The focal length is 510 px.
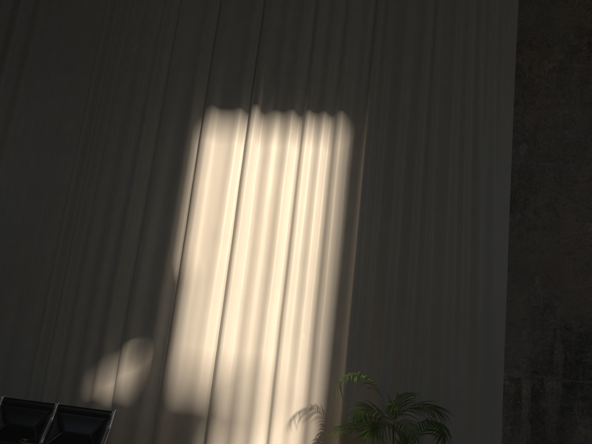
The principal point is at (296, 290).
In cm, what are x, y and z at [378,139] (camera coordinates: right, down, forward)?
(95, -174, 584)

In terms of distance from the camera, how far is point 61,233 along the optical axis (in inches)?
239

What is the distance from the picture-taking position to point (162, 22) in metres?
6.46

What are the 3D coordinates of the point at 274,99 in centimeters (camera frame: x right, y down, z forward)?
(-26, -229, 609)

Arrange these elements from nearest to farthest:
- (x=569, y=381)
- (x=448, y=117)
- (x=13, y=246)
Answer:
1. (x=569, y=381)
2. (x=448, y=117)
3. (x=13, y=246)

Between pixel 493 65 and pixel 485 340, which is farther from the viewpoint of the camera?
pixel 493 65

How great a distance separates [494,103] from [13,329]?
20.2 feet

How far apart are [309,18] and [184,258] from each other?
3.37m

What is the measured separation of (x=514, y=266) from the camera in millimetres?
5529

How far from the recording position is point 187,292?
18.9ft

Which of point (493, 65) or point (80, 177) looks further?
point (80, 177)

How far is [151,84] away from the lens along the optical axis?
6.30 meters

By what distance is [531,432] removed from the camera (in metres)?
5.20

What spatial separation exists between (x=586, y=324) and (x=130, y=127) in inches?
224

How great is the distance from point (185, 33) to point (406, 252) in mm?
3942

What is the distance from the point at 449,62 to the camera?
589 cm

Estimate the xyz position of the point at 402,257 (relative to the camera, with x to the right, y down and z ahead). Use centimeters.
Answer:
(116, -36, 553)

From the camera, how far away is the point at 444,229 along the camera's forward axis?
18.1ft

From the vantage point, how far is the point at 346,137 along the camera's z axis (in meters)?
5.90

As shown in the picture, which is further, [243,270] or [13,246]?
[13,246]

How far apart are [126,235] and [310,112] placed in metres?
2.61

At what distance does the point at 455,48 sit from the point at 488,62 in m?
0.42

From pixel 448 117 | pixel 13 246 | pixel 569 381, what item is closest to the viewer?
pixel 569 381
